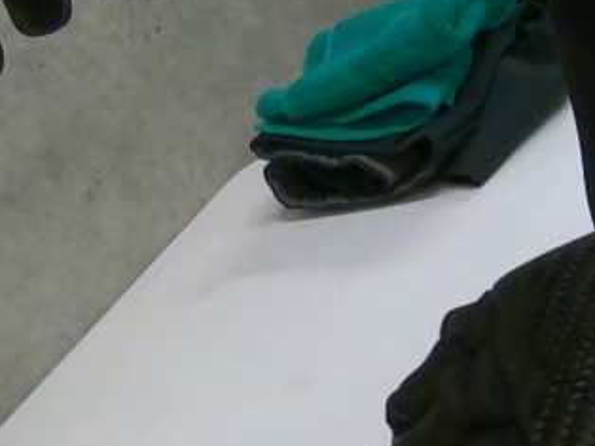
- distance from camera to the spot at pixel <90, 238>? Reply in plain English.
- In camera coordinates, the spot at pixel <90, 238> has a depth of 79.0 cm.
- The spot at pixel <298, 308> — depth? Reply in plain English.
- The spot at pixel <298, 308> lies at roughly 55.5 cm from the camera.
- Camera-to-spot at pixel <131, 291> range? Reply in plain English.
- The spot at pixel <131, 291> has a depth from the camera of 79.7 cm.
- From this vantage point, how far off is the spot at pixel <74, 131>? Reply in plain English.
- In camera coordinates, the spot at pixel <74, 131> has a depth of 80.0 cm.
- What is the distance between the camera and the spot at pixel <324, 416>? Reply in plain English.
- The photo places the spot at pixel <324, 416> at a depth of 42.6 cm.
